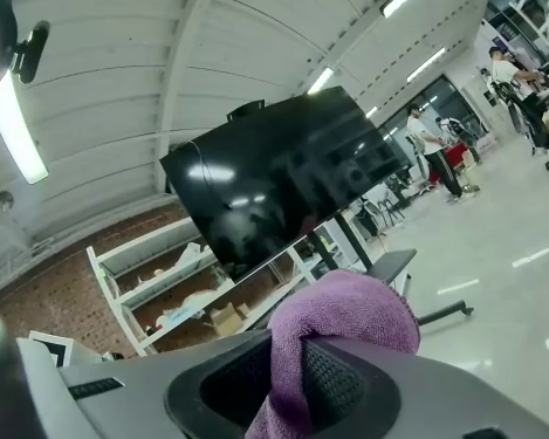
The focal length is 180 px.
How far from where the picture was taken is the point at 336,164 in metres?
0.954

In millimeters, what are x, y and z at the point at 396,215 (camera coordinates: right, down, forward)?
(3047, -160, 3898)

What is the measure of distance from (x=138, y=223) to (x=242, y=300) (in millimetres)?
1877

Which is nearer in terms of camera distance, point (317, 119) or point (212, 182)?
point (212, 182)

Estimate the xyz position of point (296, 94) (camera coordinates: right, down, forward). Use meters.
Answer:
(0.334, -2.111, 2.700)

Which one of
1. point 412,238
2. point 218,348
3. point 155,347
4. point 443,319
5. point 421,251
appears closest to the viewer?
point 218,348

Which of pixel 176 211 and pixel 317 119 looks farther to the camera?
pixel 176 211

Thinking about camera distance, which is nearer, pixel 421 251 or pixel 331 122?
pixel 331 122

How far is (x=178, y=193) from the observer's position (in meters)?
0.801

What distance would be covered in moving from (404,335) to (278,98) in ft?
10.571

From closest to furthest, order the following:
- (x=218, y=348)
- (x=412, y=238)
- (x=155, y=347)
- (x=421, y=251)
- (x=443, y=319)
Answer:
(x=218, y=348) → (x=443, y=319) → (x=155, y=347) → (x=421, y=251) → (x=412, y=238)

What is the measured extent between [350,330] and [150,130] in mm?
2553

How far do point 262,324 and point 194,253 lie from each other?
1388mm

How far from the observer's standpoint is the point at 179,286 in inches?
81.57

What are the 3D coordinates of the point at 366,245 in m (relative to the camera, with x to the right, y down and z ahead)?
(2.111, 0.556, 3.701)

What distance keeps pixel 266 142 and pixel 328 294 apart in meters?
0.944

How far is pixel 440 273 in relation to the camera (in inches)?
46.36

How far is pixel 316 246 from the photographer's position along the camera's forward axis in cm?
95.0

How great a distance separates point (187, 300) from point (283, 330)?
6.002 feet

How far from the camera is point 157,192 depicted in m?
2.523

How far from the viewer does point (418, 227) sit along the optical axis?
99.90 inches

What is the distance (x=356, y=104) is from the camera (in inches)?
42.61

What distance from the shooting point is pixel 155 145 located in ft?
6.631
